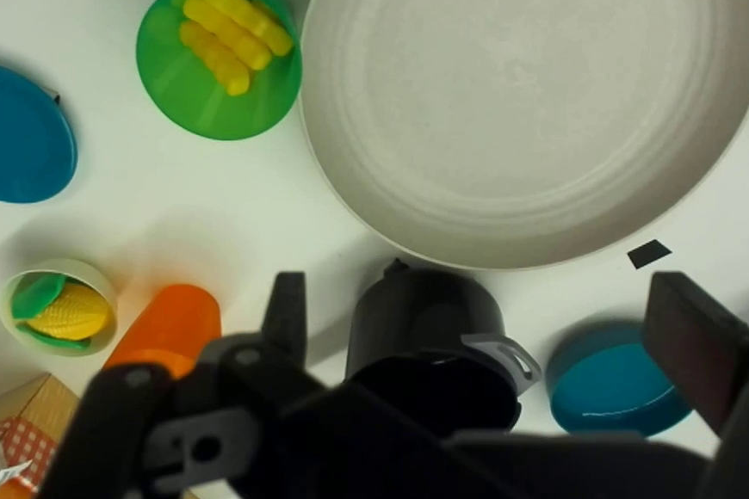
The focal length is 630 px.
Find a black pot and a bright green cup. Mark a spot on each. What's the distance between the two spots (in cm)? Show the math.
Black pot: pixel (434, 358), depth ~ 37.7 cm
Bright green cup: pixel (223, 117), depth ~ 32.8 cm
Gap across the image ~ 17.9 cm
Depth gap = 37.7 - 32.8 = 4.9 cm
Distance = sqrt(gap across the image**2 + depth gap**2) = sqrt(17.9**2 + 4.9**2) = 18.6 cm
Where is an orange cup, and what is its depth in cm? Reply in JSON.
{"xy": [177, 325], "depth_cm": 42.3}
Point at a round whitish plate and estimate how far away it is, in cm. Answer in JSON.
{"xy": [537, 33], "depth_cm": 35.8}
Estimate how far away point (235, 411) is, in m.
0.111
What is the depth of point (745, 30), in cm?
34.6
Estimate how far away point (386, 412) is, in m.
0.093
